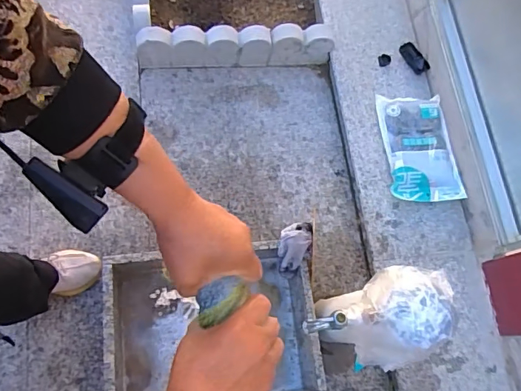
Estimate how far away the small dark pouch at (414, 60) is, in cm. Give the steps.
Edge pixels: (403, 44), (425, 72)
Actual span ~ 11.2 cm
Apparent span = sqrt((425 - 403)**2 + (72 - 44)**2) = 36 px
Focal length ~ 460 px
Distance = focal length * actual span / apparent span = 460 * 11.2 / 36 = 143.1 cm
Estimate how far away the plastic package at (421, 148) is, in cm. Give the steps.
Edge pixels: (410, 97), (429, 201)
Actual span ~ 30.7 cm
Apparent span = sqrt((429 - 410)**2 + (201 - 97)**2) = 106 px
Distance = focal length * actual span / apparent span = 460 * 30.7 / 106 = 133.2 cm
